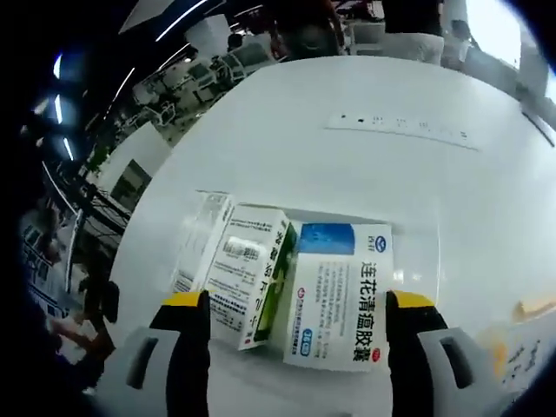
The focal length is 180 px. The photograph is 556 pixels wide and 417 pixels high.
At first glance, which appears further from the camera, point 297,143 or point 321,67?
point 321,67

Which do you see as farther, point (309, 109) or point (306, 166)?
point (309, 109)

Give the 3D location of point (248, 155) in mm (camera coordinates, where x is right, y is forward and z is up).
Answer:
(-83, 301, 98)

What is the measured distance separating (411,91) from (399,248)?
0.395m

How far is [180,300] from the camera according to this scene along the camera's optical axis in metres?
0.077

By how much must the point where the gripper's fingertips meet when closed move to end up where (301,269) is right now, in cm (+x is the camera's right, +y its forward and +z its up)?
(-0.8, 1.1, 1.0)

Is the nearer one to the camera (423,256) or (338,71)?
(423,256)

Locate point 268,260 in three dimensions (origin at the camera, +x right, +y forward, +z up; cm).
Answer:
(-2.2, 13.4, -3.7)

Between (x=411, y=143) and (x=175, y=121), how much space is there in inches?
144.37

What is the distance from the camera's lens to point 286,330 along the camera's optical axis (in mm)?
148

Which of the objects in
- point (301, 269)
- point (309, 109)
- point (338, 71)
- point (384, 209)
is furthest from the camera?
point (338, 71)

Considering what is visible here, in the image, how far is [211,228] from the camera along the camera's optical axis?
14.5 cm

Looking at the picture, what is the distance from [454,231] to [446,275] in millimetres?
52

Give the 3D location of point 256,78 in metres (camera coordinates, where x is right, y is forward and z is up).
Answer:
(-0.167, 0.602, 0.548)

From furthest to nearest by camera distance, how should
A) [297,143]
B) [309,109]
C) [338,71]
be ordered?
[338,71]
[309,109]
[297,143]

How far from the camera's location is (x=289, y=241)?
0.546ft

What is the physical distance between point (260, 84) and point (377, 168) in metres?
0.553

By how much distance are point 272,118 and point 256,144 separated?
0.087 m

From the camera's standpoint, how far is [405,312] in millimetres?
74

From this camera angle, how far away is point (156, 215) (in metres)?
0.300

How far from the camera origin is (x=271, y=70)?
62.4 cm

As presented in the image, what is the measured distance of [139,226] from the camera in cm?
30.8

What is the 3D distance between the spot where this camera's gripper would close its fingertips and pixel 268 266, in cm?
3.6

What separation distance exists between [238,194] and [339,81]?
1.324 feet

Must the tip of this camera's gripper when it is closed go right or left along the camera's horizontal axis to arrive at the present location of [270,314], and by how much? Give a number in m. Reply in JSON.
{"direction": "left", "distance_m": 0.035}

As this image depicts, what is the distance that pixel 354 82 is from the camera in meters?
0.377

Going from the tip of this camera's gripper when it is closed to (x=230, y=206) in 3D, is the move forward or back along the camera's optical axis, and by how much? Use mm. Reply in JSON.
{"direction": "forward", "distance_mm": 31}
